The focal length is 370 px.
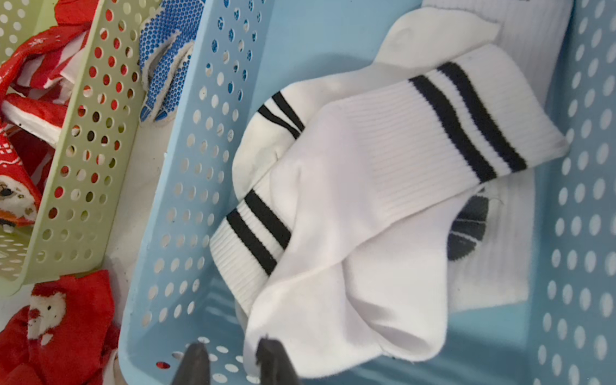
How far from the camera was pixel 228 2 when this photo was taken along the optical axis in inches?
8.90

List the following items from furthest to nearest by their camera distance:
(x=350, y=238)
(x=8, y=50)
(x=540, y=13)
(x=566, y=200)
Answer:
1. (x=8, y=50)
2. (x=540, y=13)
3. (x=566, y=200)
4. (x=350, y=238)

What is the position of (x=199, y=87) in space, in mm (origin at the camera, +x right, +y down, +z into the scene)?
(-68, -61, 214)

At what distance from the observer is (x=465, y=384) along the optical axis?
0.789 ft

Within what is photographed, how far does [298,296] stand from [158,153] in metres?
0.18

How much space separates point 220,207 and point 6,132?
0.20 metres

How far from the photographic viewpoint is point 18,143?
277 millimetres

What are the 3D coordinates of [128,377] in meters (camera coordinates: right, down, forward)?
(-0.100, 0.095, 0.196)

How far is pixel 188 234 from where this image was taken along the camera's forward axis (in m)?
0.24

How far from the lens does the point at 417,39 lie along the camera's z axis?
0.25 metres

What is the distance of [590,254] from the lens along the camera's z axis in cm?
19.0

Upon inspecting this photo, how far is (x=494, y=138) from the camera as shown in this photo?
0.22 m

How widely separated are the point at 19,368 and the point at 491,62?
39.8 cm

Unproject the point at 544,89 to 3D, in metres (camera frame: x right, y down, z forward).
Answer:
(0.131, -0.057, 0.240)

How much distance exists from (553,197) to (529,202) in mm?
21

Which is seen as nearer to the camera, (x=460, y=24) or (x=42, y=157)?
(x=460, y=24)

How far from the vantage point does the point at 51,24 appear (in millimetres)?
356

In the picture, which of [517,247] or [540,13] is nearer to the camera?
[517,247]

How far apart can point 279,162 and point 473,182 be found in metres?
0.10

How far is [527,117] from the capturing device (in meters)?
0.22

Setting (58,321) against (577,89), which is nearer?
(577,89)

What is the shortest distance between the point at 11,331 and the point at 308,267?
29.2 cm

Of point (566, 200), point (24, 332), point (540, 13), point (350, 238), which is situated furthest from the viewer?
point (24, 332)
